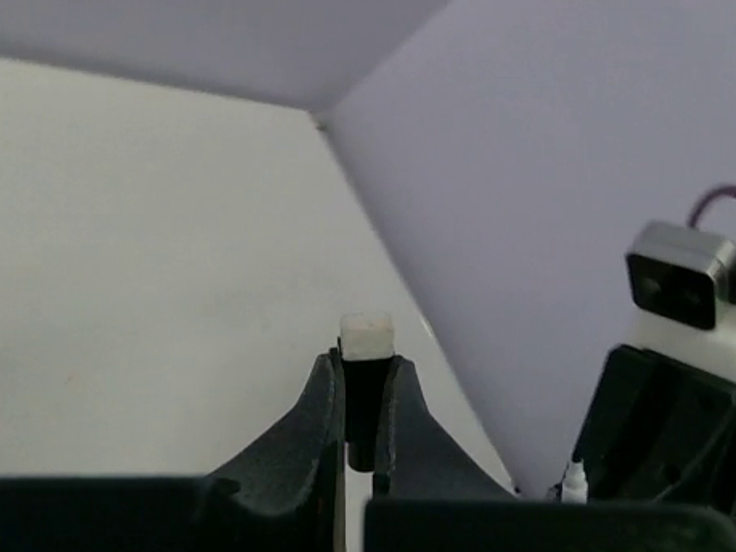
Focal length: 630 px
distance from camera to the point at x=722, y=116 (millimetres)	712
viewer distance to the point at x=372, y=214 (millimetres)	980
the point at x=457, y=285 distance from viewpoint (millimetres)	917
the point at x=600, y=366 depth (millimetres)	819
range to the point at x=500, y=230 (millimetres)	872
